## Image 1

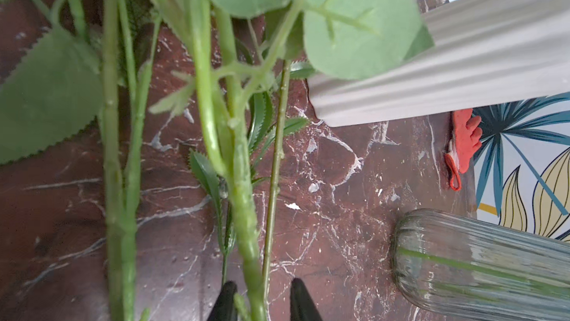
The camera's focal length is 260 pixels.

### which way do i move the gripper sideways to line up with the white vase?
right

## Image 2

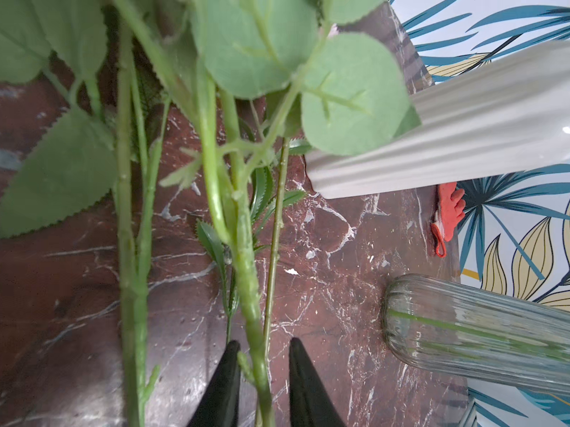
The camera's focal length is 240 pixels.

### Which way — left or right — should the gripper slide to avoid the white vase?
left

